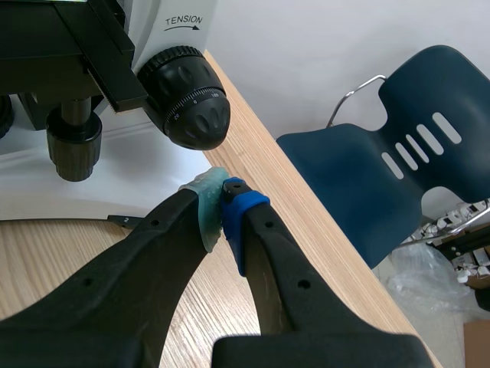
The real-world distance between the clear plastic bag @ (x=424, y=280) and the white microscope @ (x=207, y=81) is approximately 1.54 m.
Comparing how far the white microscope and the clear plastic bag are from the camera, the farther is the clear plastic bag.
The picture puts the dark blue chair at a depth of 0.89 m.
